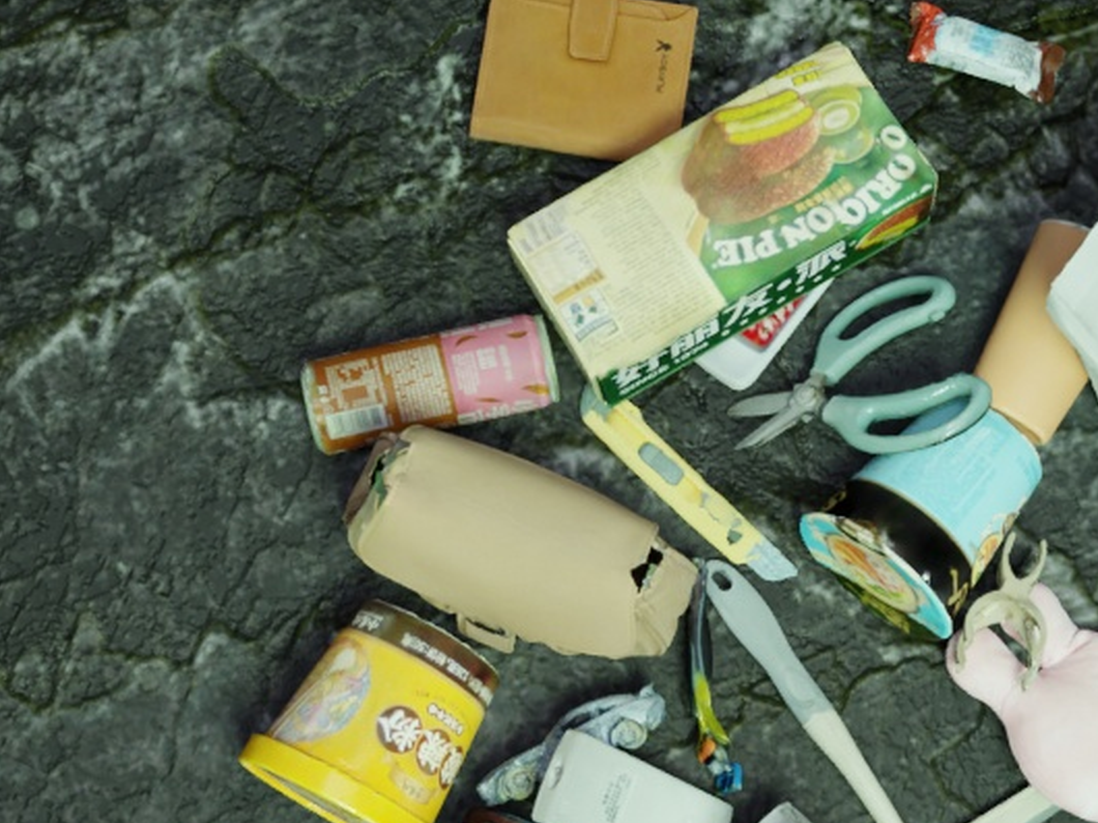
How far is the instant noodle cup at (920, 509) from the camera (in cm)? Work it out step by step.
Edges: (991, 411), (876, 611)
Actual size parallel to the image plane ≈ 13.8 cm
Size in the image = sqrt((991 - 876)^2 + (611 - 411)^2) = 231 px
Focal length ≈ 1900 px
Distance from the camera = focal length * actual size / size in the image = 1900 * 13.8 / 231 = 113.5 cm
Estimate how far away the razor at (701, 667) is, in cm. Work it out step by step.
Edges: (697, 570), (736, 792)
Actual size parallel to the image plane ≈ 13.3 cm
Size in the image = sqrt((736 - 697)^2 + (792 - 570)^2) = 225 px
Distance from the camera = focal length * actual size / size in the image = 1900 * 13.3 / 225 = 112.3 cm
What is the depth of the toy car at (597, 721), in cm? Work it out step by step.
Edges: (476, 788), (665, 703)
Actual size parallel to the image plane ≈ 12.2 cm
Size in the image = sqrt((665 - 476)^2 + (788 - 703)^2) = 207 px
Distance from the camera = focal length * actual size / size in the image = 1900 * 12.2 / 207 = 112.0 cm
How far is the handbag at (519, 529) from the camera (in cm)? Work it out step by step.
Edges: (352, 487), (677, 629)
Actual size parallel to the image plane ≈ 20.2 cm
Size in the image = sqrt((677 - 352)^2 + (629 - 487)^2) = 355 px
Distance from the camera = focal length * actual size / size in the image = 1900 * 20.2 / 355 = 108.1 cm
